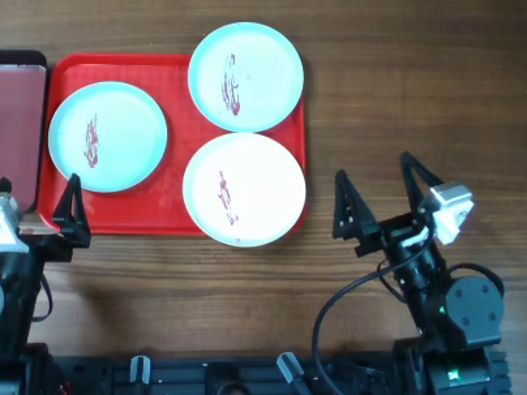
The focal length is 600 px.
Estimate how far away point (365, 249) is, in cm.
68.7
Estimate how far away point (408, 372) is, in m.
0.657
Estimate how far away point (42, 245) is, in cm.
67.8
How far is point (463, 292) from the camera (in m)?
0.583
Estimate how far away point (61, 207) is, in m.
0.691
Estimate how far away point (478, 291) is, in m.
0.584
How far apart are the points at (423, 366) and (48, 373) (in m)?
0.422
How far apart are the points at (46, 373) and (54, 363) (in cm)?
2.7
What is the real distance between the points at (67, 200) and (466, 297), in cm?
44.2
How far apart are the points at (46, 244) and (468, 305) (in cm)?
44.8
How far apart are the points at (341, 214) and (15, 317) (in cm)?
38.2
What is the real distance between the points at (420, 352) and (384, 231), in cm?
13.6
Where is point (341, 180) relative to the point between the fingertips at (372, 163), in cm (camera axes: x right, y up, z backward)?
-4.4, -2.0, 2.4
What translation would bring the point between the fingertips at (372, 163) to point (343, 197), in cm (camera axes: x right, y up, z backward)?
-3.9, -4.0, 1.8
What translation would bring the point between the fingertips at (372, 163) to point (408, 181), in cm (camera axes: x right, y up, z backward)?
5.1, -2.3, -1.9
